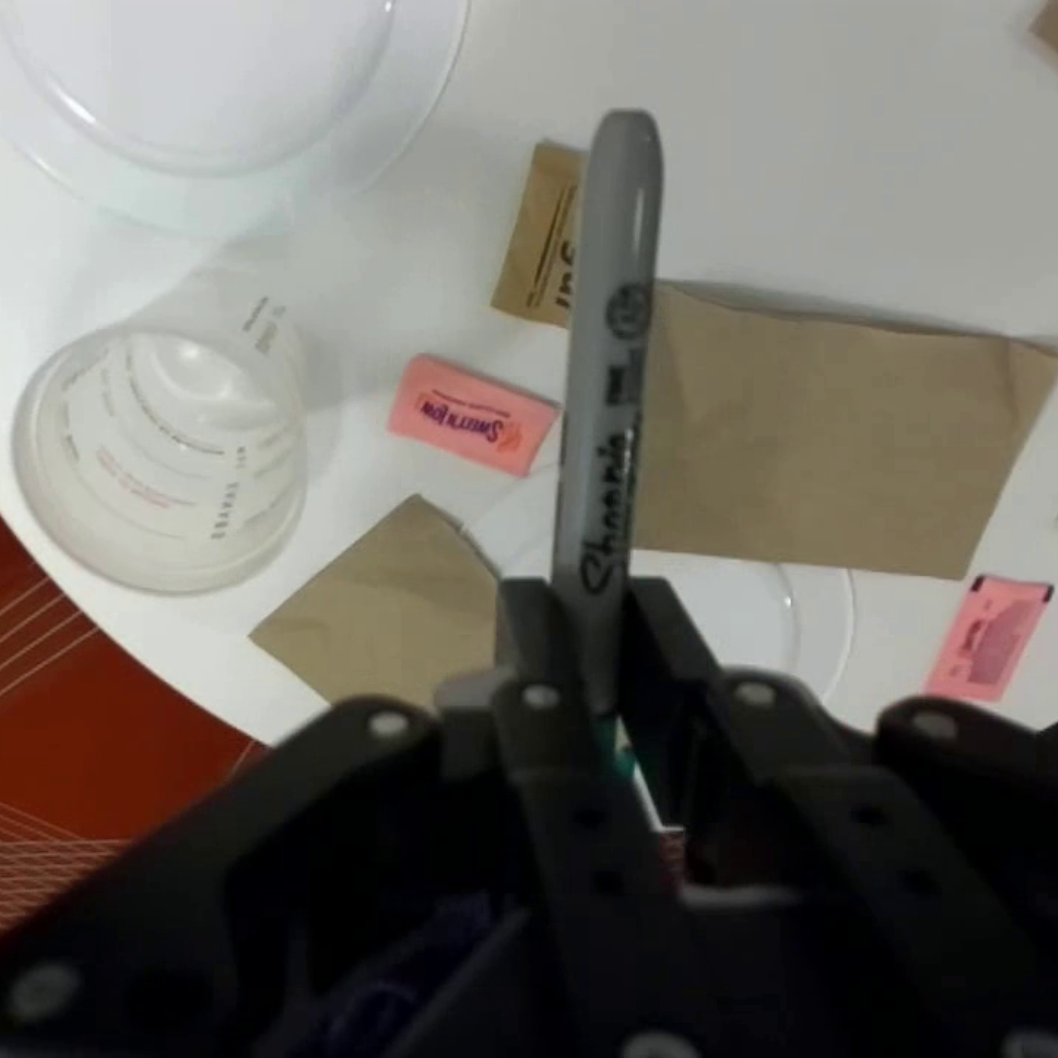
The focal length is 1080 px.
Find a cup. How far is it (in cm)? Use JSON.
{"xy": [157, 456], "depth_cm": 41.3}
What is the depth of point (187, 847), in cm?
10.0
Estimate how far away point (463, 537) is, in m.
0.462
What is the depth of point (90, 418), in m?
0.384
